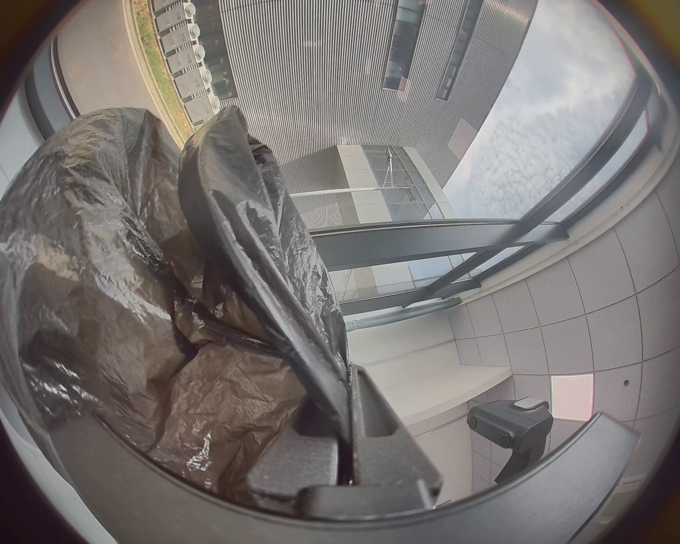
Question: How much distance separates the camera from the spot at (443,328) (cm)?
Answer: 289.6 cm

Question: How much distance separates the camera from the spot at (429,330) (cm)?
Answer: 286.4 cm

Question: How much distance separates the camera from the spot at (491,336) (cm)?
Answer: 211.0 cm

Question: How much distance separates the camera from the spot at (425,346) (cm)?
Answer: 275.5 cm

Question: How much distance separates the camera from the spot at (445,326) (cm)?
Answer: 292.0 cm

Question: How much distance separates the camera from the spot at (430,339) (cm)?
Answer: 280.4 cm

